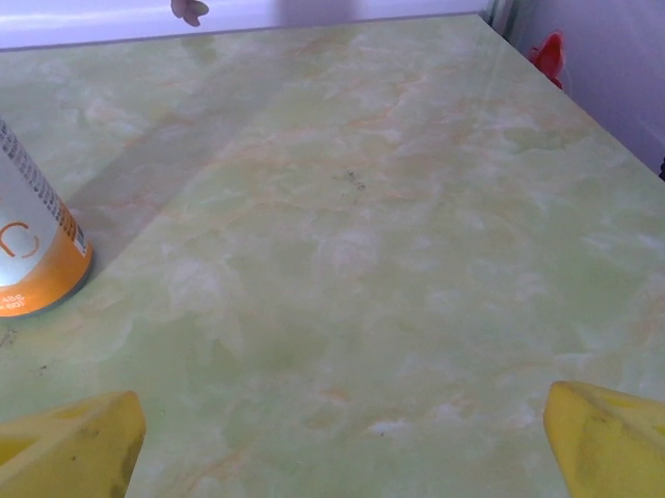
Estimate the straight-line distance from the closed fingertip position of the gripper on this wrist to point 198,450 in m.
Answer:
0.082

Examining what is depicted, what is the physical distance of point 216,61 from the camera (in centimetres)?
33.6

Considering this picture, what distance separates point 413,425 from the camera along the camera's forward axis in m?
0.153

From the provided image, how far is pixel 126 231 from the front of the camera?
213mm

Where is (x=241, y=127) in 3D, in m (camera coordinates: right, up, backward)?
(-0.064, 0.084, -0.277)

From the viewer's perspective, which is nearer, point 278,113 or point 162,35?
point 278,113

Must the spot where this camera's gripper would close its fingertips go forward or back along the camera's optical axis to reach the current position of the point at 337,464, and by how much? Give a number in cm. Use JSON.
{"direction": "forward", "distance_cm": 5.1}

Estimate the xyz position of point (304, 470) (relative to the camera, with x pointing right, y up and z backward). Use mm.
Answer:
(-11, -78, -142)

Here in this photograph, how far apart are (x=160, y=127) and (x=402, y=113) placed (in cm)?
17.0

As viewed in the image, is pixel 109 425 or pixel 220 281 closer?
pixel 109 425

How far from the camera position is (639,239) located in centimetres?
21.7

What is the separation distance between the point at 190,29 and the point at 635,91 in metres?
0.385

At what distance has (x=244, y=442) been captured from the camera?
0.148m

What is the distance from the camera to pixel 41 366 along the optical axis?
0.165 meters

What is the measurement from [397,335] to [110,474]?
120 millimetres

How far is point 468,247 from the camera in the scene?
0.211 m

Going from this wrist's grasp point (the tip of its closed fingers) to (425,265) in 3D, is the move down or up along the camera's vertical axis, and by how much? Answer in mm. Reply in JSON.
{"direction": "up", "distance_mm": 29}

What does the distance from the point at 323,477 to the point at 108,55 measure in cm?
36.7

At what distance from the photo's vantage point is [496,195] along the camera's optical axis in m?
0.237

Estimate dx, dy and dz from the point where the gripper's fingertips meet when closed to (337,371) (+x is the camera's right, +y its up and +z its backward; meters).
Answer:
(-0.001, -0.014, -0.073)

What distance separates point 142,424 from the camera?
0.313 feet

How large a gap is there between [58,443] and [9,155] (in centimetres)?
12.6

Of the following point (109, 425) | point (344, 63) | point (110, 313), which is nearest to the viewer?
point (109, 425)

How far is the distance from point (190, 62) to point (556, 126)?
290mm

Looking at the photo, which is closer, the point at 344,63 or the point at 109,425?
the point at 109,425

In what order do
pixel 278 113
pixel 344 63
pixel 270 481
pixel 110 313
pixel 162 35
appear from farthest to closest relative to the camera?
pixel 162 35 → pixel 344 63 → pixel 278 113 → pixel 110 313 → pixel 270 481

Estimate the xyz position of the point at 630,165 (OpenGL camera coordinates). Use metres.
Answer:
(0.191, 0.055, -0.259)
